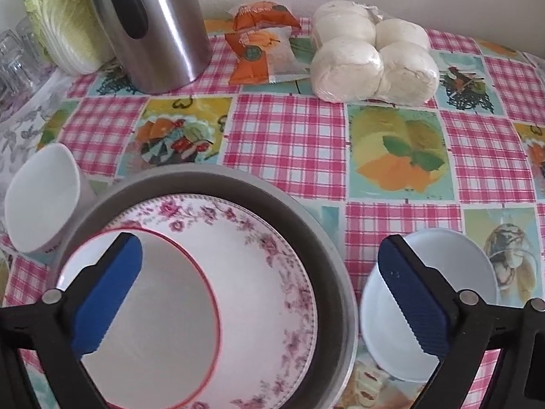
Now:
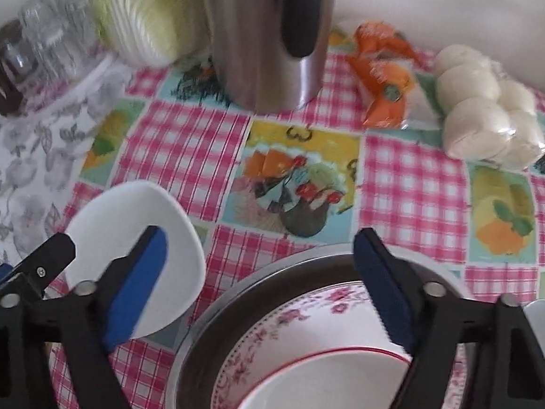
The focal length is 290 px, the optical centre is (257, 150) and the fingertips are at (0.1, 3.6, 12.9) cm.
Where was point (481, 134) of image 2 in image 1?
[338, 69]
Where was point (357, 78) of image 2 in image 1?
[233, 51]
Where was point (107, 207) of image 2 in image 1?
[28, 175]
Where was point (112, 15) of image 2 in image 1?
[46, 38]
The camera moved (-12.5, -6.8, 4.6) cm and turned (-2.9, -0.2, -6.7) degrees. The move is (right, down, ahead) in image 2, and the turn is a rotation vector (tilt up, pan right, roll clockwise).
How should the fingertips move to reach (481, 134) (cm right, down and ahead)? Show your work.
Same point in image 1: (338, 69)
Lens distortion: too large to triangulate
Depth by eye ~ 21.8 cm
Right of the camera ~ 21.6 cm
Down from the camera ~ -1.5 cm
Offset = (right, down, depth) - fingertips = (21.6, -1.5, 21.8) - (0.1, 3.6, 12.9) = (21.5, -5.1, 8.9) cm
Between the fingers? no
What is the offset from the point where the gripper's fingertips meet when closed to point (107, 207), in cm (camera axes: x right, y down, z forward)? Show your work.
Same point in image 1: (28, 175)
Lens distortion: too large to triangulate
Depth by eye ~ 20.1 cm
Right of the camera ~ -11.7 cm
Down from the camera ~ 4.4 cm
Offset = (right, down, depth) - fingertips = (-11.7, 4.4, 20.1) - (0.1, 3.6, 12.9) = (-11.8, 0.8, 7.2) cm
Between the fingers? no
